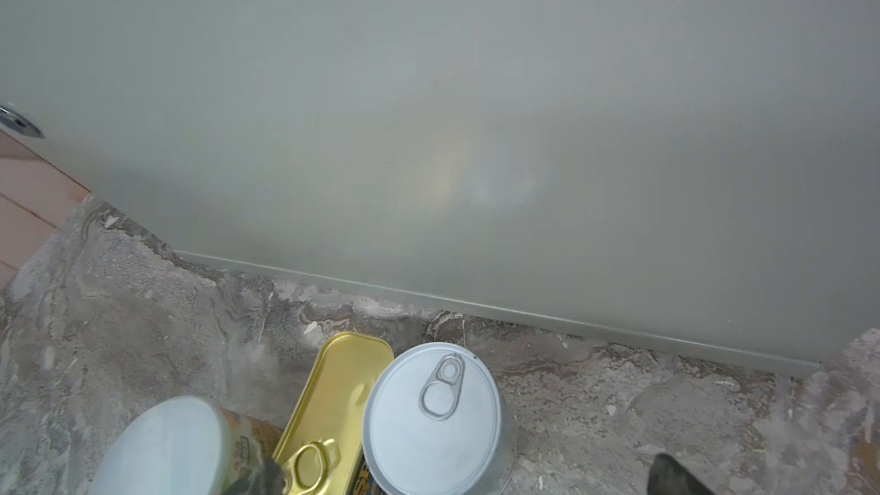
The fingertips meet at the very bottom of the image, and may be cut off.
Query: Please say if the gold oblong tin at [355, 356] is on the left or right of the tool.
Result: left
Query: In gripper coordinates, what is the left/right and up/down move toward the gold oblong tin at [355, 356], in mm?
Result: 65 to the left; 70 down
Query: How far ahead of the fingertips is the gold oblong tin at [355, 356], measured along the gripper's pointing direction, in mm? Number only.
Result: 127
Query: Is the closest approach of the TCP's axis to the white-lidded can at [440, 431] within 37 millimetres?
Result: no
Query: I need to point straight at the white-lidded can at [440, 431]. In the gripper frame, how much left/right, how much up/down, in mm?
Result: 9 to the left; 69 down
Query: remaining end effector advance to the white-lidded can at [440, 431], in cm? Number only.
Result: 7.2
